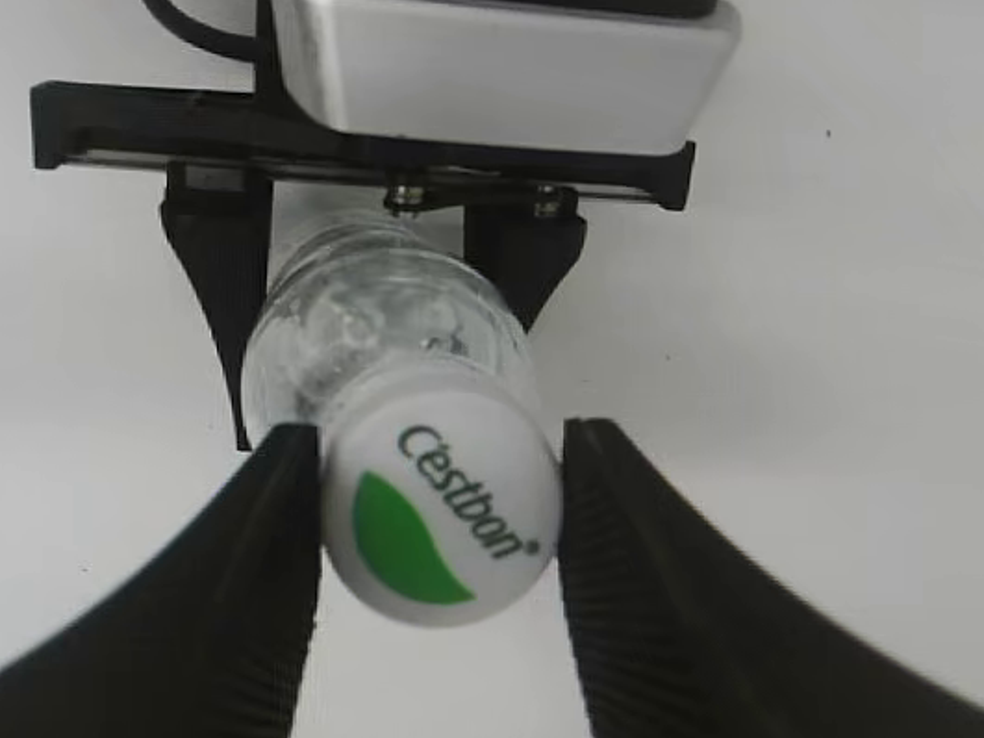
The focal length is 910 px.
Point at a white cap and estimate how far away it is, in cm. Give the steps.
Location: (441, 499)
Opposite edges: (441, 364), (441, 625)
Size in pixels = 625 − 364 = 261 px
Actual size ≈ 3.5 cm
Depth = focal length × actual size / size in pixels = 910 × 3.5 / 261 = 12.2 cm
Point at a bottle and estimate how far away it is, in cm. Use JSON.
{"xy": [479, 527], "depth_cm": 12.2}
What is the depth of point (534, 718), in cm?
33.5
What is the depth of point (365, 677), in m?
0.33
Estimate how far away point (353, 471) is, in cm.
11.9
